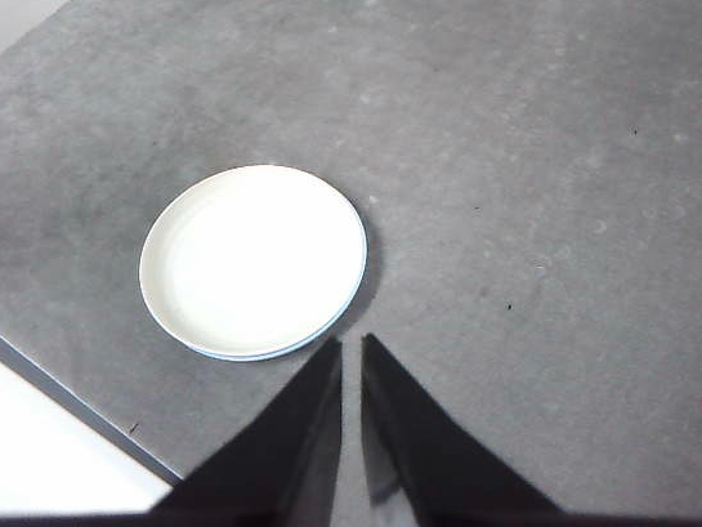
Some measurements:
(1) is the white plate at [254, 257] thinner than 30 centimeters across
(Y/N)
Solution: Y
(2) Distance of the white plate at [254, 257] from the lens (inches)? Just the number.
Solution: 21.4
